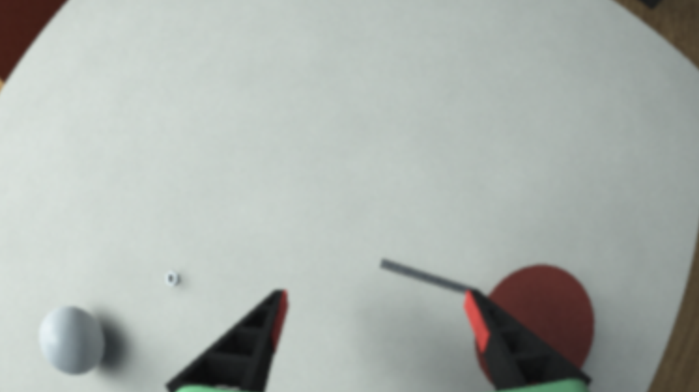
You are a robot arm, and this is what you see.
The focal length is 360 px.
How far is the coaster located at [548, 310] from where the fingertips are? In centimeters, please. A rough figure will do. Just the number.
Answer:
15
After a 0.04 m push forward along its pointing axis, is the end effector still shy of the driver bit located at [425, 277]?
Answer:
Yes
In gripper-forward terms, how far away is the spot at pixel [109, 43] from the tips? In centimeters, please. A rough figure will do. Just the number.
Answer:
21
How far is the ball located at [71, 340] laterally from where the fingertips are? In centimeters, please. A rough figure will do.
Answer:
left by 22
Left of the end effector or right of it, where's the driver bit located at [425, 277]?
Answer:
right
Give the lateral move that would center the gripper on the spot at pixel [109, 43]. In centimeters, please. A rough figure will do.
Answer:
left by 29
